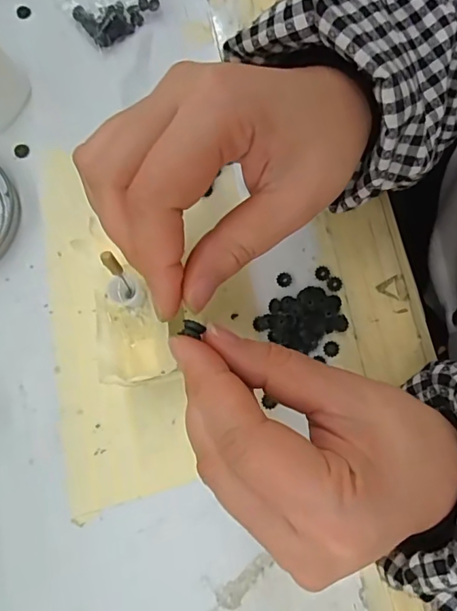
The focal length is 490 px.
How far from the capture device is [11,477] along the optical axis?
27.7 centimetres

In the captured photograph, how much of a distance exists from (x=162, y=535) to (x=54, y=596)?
59mm

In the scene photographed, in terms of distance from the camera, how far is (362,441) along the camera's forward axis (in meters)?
0.164

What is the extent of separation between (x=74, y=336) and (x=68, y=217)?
0.224 ft

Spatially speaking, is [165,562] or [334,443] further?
[165,562]

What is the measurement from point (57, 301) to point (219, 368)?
155 millimetres

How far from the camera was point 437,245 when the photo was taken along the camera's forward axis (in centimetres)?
36.0

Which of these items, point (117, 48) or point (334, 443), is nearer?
point (334, 443)

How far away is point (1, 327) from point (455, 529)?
246 millimetres

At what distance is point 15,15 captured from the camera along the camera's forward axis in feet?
1.083

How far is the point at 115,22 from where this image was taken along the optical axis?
1.004ft

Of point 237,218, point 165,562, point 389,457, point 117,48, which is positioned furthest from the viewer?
point 117,48

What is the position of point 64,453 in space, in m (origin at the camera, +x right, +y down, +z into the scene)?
(-0.081, 0.076, 0.276)

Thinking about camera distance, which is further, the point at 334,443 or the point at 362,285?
the point at 362,285

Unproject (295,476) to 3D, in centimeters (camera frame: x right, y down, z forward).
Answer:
(2.1, 5.1, 14.8)

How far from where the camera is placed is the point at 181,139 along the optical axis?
16.0 centimetres

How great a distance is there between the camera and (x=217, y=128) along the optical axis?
160 mm

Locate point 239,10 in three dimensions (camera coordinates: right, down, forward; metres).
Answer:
(0.010, -0.188, 0.308)

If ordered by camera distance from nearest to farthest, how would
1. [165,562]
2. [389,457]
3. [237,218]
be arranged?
[389,457] → [237,218] → [165,562]

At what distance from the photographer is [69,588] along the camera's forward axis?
0.869ft

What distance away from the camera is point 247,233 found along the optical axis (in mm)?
181

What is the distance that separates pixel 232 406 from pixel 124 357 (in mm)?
99

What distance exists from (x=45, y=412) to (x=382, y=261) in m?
0.199
